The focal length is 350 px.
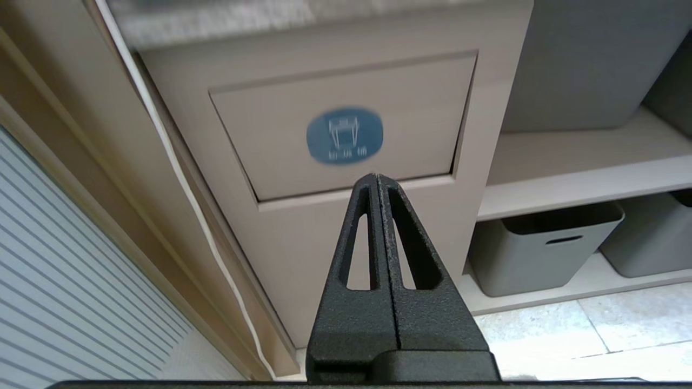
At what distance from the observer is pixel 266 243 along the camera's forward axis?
57.8 cm

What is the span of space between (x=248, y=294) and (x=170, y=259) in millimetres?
173

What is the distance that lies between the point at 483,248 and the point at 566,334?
318 mm

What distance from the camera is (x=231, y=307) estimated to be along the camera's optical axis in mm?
626

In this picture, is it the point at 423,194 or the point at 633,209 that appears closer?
the point at 423,194

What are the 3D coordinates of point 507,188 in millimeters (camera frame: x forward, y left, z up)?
(668, -307, 21)

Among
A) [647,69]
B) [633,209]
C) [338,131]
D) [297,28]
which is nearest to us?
[297,28]

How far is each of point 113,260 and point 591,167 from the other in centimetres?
81.1

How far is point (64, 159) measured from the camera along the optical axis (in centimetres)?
31.7

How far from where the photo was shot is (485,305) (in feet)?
3.051

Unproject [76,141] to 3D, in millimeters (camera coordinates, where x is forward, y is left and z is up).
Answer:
(329, 256, 55)

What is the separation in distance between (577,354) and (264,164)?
0.896 m

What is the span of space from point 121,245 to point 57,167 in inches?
4.80

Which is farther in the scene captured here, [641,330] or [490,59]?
[641,330]

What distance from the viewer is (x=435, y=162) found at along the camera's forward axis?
51.8cm

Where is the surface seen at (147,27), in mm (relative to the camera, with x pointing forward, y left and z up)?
(287, 165, 142)

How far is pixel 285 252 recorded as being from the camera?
1.980 ft

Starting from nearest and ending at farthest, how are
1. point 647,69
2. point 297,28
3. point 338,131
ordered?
1. point 297,28
2. point 338,131
3. point 647,69

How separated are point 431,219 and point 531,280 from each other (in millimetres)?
469

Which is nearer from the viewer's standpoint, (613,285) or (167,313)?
(167,313)

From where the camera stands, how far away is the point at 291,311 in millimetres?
759

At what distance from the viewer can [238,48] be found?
0.345 m

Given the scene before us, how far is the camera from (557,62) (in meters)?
0.626
